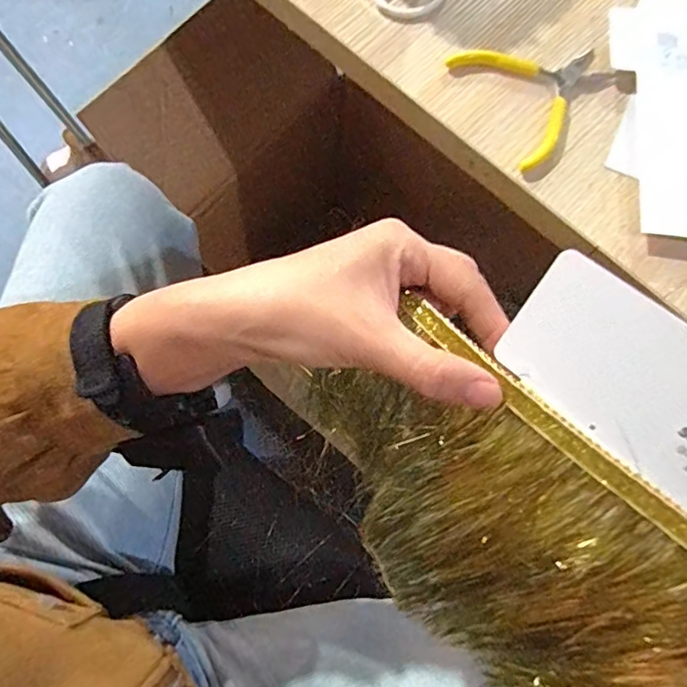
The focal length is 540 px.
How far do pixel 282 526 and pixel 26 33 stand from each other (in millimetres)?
1318

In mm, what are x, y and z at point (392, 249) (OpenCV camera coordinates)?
(22, -42, 240)

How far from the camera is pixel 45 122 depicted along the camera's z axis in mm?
1264

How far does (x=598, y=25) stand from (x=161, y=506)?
1.758 feet

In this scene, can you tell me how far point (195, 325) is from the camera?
241 mm

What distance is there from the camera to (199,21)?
1.950ft

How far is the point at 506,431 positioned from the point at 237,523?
0.388 m

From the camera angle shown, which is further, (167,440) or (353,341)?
(167,440)

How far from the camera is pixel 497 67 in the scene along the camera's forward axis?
1.257 ft

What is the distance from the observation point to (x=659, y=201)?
1.171ft

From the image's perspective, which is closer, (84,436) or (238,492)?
(84,436)

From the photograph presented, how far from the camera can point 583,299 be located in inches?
8.18

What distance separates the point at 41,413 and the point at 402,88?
0.309 metres

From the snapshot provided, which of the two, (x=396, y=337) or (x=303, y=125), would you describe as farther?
(x=303, y=125)

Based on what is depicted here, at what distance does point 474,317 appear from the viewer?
0.246m

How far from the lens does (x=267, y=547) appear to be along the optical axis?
54.3 cm

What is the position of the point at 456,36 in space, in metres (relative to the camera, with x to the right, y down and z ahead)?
(0.082, -0.223, 0.390)

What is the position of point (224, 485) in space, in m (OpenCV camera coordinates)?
(-0.122, 0.146, 0.553)

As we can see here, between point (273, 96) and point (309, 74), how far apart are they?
56 millimetres

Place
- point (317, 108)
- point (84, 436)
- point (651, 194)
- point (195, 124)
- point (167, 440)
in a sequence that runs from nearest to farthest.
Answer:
point (84, 436) → point (651, 194) → point (167, 440) → point (195, 124) → point (317, 108)

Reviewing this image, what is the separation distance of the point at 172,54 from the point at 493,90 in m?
0.382

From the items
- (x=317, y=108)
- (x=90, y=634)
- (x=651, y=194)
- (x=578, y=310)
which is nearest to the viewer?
(x=578, y=310)

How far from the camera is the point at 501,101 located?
37.9 centimetres
